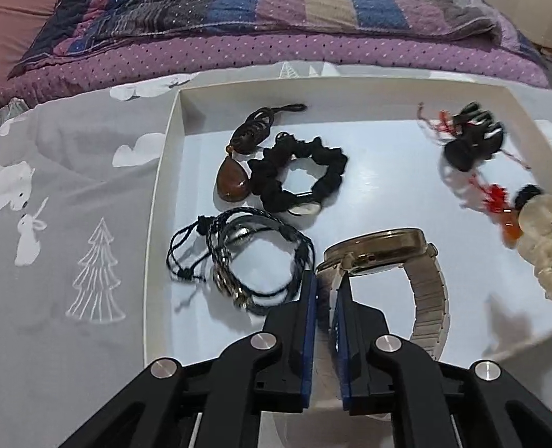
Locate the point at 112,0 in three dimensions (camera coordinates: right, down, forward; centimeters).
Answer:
(-77.0, -94.1, 101.8)

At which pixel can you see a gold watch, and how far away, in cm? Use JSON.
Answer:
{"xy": [385, 253], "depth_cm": 11.8}

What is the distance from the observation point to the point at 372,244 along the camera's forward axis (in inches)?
4.62

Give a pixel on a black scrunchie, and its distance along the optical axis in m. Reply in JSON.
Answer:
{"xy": [299, 178], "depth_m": 0.236}

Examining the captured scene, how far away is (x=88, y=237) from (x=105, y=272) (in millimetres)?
36

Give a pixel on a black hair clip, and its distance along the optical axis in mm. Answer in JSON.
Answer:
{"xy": [473, 139], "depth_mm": 211}

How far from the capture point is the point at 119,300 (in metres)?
0.195

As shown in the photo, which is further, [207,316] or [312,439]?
[207,316]

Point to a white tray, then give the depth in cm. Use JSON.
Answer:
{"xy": [167, 162], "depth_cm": 21.8}

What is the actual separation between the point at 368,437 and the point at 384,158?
20.3 centimetres

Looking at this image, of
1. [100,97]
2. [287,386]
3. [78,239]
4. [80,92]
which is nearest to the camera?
[287,386]

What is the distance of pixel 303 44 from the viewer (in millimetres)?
832

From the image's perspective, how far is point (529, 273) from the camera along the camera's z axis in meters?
0.184

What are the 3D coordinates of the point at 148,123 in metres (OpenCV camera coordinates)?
(-0.123, -0.092, 0.276)

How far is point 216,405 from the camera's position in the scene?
0.060 metres

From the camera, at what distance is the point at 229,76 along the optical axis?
0.309 m

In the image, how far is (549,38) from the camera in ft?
5.330

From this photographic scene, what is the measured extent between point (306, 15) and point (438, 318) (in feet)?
3.237

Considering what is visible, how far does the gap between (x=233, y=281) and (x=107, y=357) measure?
10.2 cm

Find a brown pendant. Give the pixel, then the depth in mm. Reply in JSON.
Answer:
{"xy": [233, 183], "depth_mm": 224}

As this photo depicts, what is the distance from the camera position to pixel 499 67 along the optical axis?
2.552ft

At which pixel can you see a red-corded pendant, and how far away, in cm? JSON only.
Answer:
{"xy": [499, 204], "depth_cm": 20.6}

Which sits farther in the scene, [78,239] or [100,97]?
[100,97]
